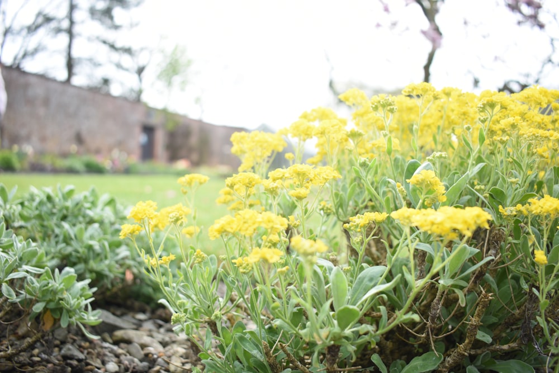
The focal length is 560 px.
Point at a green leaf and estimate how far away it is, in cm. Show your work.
Pixel: (339, 287)
Opposite edges: (336, 266), (342, 328)
Size in the image = √((342 - 336)² + (328 - 266)²) = 62 px
True size ≈ 5.4 cm
Distance = focal length · true size / size in the image = 560 · 5.4 / 62 = 48.8 cm
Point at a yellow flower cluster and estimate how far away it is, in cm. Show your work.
Pixel: (445, 220)
Opposite edges: (390, 215), (491, 219)
Size in the image = √((491 - 390)² + (219 - 215)²) = 101 px
True size ≈ 7.7 cm
Distance = focal length · true size / size in the image = 560 · 7.7 / 101 = 42.7 cm
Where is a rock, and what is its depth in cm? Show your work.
Pixel: (136, 338)
Opposite edges: (113, 333), (162, 346)
Size in the image = √((162 - 113)² + (346 - 333)²) = 51 px
True size ≈ 7.2 cm
Distance = focal length · true size / size in the image = 560 · 7.2 / 51 = 79.1 cm
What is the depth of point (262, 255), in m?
0.45
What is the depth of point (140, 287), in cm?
90.9
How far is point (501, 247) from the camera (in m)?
0.57
